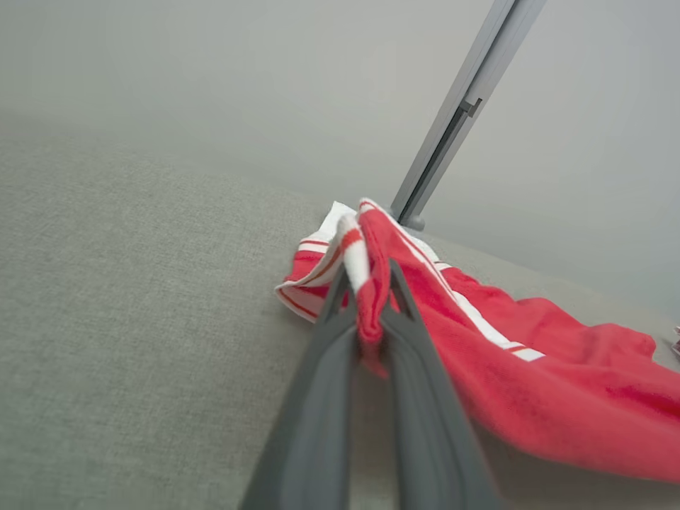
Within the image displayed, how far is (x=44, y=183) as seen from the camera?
0.921 ft

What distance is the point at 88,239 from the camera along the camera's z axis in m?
0.247

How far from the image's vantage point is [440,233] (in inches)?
30.01

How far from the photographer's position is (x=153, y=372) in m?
0.190

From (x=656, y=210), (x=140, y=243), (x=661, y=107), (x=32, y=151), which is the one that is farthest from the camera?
(x=656, y=210)

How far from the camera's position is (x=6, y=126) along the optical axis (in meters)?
0.333

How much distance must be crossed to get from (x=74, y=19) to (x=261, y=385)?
25.56 inches

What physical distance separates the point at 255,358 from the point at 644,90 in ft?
2.583

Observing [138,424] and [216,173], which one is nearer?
[138,424]

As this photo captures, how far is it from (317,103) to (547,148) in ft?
1.475

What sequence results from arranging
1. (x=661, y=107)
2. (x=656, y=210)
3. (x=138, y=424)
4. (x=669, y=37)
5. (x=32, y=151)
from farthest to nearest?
(x=656, y=210) → (x=661, y=107) → (x=669, y=37) → (x=32, y=151) → (x=138, y=424)

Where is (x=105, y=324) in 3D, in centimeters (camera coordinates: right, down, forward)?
(-12.8, 3.8, 20.3)

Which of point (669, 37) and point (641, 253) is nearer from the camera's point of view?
point (669, 37)

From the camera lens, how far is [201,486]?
6.27 inches

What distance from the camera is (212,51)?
55.3 centimetres

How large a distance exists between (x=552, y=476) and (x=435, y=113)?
55.6cm

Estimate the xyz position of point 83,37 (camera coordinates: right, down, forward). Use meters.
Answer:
(-0.397, -0.337, 0.547)

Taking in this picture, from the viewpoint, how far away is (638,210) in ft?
2.305

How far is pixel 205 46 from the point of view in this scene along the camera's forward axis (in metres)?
0.549

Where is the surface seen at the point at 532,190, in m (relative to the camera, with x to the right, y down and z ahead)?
(0.406, -0.138, 0.689)

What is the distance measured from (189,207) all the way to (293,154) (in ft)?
1.226

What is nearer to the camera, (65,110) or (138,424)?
(138,424)
